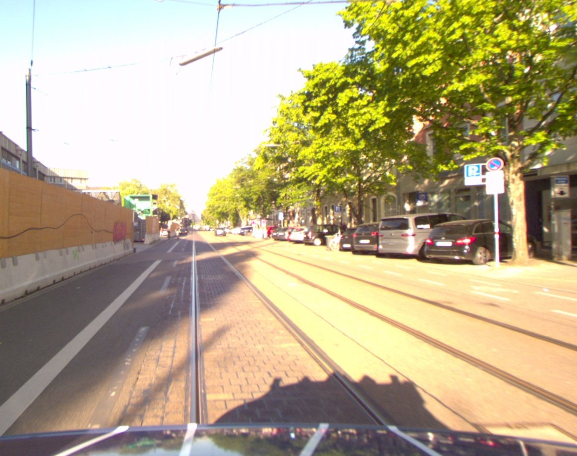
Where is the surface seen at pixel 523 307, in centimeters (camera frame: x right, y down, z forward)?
(449, 160, 934)

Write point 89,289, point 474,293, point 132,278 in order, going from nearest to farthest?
point 89,289 < point 474,293 < point 132,278

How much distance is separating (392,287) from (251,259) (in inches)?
378

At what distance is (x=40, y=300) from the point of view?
8.52 m

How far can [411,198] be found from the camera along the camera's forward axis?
31.1 meters

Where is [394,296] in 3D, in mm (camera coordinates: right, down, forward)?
(2241, 1578, 9896)

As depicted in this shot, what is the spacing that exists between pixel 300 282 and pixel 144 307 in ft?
17.6

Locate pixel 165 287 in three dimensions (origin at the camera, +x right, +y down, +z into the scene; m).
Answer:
(-3.53, 1.68, 10.43)

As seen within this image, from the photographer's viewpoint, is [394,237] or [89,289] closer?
[89,289]

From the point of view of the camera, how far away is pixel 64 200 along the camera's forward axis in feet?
37.5

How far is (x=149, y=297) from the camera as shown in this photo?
8.88 m

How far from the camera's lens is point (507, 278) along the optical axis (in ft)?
45.1

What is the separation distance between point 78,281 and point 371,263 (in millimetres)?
12612

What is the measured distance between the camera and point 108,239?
18.0 m

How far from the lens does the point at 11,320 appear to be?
6.47 meters

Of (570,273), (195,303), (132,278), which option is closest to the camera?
(195,303)

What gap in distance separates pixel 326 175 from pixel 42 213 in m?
18.1

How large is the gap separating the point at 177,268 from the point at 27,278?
6801mm

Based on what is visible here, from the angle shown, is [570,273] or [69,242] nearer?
[69,242]

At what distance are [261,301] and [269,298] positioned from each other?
16.2 inches

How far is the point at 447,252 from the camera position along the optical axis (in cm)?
1551

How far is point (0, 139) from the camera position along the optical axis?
4732cm

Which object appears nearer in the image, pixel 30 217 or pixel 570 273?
pixel 30 217
